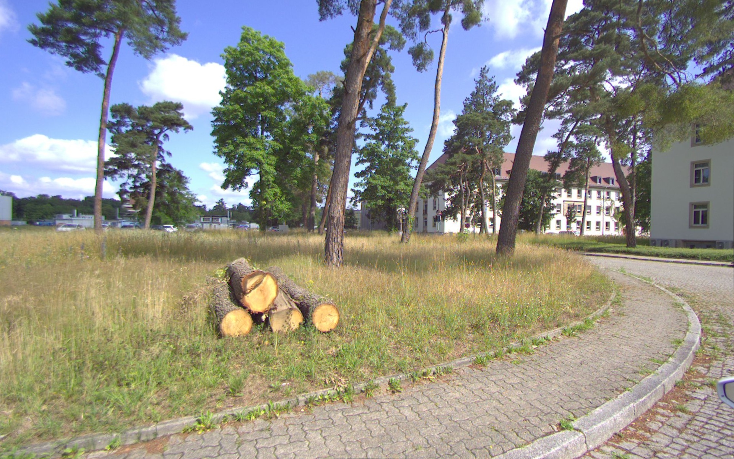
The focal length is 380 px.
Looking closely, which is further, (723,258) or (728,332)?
(723,258)

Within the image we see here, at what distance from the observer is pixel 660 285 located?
33.7ft

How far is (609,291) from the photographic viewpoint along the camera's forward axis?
27.8 ft

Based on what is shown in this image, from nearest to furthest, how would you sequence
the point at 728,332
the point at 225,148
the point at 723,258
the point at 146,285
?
the point at 146,285
the point at 728,332
the point at 723,258
the point at 225,148

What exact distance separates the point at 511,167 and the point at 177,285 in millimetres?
10586

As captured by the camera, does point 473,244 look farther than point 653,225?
No

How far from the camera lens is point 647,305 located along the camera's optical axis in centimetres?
737

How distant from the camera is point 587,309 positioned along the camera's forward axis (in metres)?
6.24

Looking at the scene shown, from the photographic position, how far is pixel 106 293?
4697mm

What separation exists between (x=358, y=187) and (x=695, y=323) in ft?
113

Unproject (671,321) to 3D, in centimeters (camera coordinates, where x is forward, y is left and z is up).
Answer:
(614, -493, -140)

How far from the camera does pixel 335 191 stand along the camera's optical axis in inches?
364

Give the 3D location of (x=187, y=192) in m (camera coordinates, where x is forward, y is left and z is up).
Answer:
(62.71, 30.31, 6.33)

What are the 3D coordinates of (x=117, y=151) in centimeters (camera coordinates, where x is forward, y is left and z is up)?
(3330, 2232, 689)

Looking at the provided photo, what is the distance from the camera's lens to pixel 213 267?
23.4 feet

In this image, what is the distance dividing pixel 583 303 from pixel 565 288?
49 centimetres

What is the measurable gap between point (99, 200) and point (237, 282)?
2869 centimetres

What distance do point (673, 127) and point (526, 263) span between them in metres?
4.65

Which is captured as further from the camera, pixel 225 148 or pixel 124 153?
pixel 124 153

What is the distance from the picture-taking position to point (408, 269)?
8513 mm

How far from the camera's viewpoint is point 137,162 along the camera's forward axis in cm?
3801

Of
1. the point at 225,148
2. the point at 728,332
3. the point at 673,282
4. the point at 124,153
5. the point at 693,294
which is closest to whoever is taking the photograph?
the point at 728,332

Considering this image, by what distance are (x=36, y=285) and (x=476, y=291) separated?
6000 millimetres
